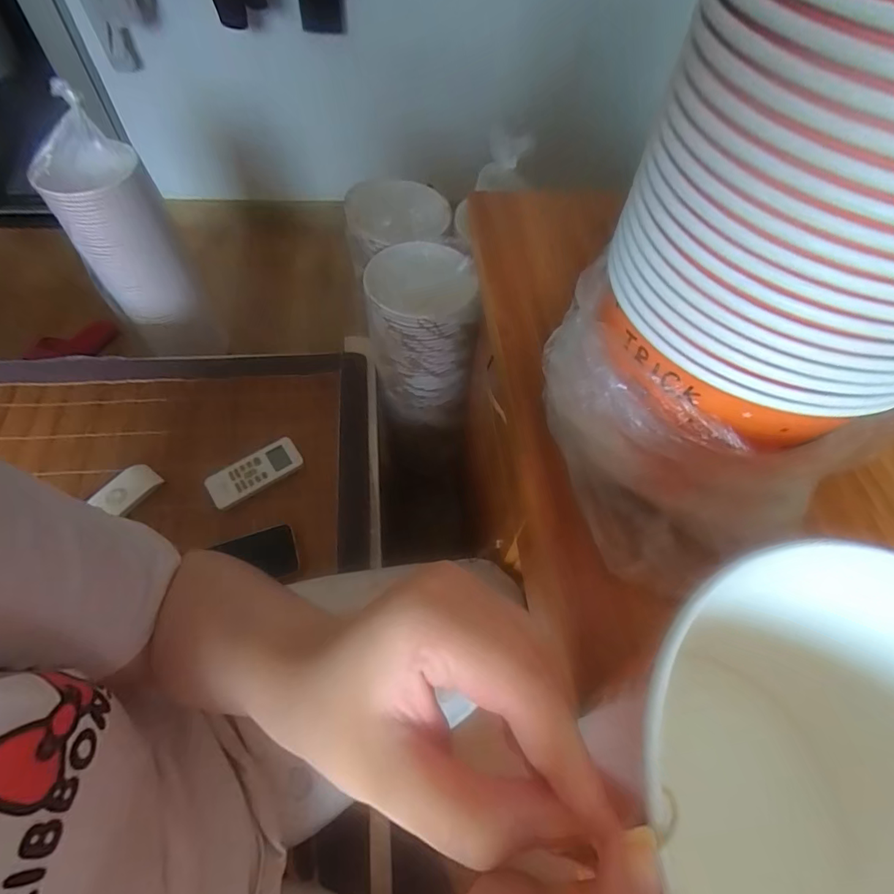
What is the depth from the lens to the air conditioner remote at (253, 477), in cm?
69.1
